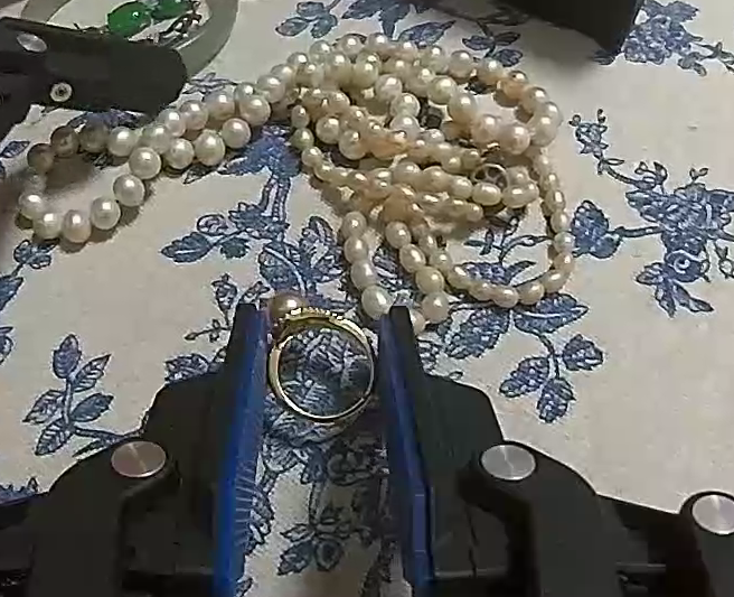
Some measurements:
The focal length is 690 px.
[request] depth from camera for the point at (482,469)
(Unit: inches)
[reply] The point at (482,469) sits about 3.3 in away.
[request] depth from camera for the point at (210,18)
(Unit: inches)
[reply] The point at (210,18) sits about 7.2 in away.
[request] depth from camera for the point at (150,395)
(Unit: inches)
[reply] The point at (150,395) sits about 5.3 in away.
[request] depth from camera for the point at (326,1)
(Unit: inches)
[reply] The point at (326,1) sits about 7.9 in away.
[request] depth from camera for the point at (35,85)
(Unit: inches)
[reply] The point at (35,85) sits about 5.0 in away.
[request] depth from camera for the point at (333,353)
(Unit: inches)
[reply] The point at (333,353) sits about 5.6 in away.
